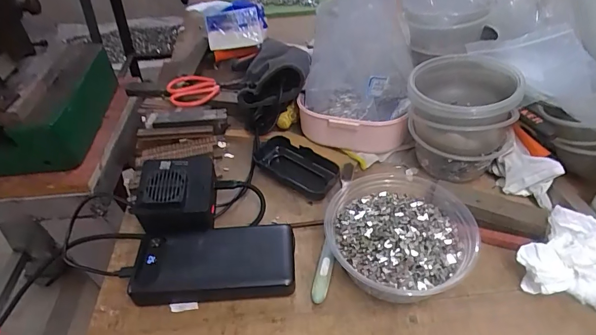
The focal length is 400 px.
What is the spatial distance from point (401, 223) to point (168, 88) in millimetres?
445

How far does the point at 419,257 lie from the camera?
353 millimetres

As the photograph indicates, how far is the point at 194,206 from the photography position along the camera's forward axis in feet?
1.388

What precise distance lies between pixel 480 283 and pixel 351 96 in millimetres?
277

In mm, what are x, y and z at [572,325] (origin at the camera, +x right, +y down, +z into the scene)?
(243, 140, 356)

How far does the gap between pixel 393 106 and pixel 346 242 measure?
252mm

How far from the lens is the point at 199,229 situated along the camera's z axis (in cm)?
42.3

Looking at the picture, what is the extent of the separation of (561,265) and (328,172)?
25.2cm

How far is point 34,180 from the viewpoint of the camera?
1.924ft

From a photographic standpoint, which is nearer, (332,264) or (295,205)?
(332,264)

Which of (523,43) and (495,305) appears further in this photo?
(523,43)

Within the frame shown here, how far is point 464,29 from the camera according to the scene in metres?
0.516

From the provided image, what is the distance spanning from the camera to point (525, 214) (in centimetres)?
41.3

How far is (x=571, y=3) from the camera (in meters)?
0.523

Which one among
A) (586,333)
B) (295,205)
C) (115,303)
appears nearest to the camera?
(586,333)

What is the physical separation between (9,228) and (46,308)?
1.226 feet

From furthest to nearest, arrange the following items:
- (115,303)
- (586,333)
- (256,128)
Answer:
(256,128) → (115,303) → (586,333)

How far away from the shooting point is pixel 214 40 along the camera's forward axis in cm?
74.4

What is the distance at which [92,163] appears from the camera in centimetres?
61.6

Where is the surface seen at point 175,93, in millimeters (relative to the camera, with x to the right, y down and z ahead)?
(-188, -113, 618)

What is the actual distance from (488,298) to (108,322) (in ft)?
1.171

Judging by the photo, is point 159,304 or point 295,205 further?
point 295,205

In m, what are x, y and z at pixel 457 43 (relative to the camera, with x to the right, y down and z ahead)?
(0.212, -0.164, 0.534)
